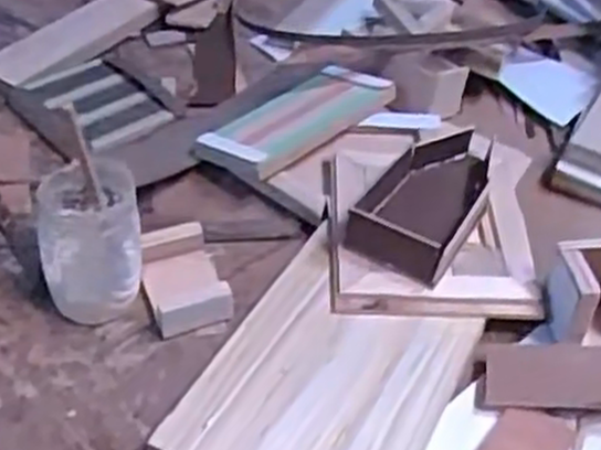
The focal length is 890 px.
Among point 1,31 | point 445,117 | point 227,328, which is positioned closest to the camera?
point 227,328

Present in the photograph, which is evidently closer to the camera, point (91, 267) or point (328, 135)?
point (91, 267)

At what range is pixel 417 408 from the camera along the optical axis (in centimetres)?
56.3

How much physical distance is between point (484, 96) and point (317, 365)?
0.371 meters

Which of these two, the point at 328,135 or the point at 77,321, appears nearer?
the point at 77,321

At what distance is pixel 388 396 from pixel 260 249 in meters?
0.171

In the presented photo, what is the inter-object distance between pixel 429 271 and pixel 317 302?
8.0cm

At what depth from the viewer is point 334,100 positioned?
2.532ft

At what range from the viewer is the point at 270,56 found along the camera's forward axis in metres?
0.833

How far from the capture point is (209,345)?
59.9 cm

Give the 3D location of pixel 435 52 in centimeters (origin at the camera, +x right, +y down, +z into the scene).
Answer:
(12.3, -15.8, 79.7)

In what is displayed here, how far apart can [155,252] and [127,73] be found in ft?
0.738

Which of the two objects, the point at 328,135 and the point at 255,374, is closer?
the point at 255,374

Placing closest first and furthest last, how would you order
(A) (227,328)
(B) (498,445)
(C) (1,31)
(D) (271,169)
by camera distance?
(B) (498,445)
(A) (227,328)
(D) (271,169)
(C) (1,31)

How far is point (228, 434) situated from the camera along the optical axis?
53.9 centimetres

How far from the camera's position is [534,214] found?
754mm

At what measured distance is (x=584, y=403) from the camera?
1.833ft

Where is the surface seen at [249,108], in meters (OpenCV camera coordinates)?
(-0.045, -0.103, 0.787)

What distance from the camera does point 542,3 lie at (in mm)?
887

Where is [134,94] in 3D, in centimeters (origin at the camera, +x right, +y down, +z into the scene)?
(-14.5, -11.5, 78.2)

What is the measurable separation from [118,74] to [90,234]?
0.926ft

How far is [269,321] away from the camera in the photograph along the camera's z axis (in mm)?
607

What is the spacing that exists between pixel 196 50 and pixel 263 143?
0.214 meters
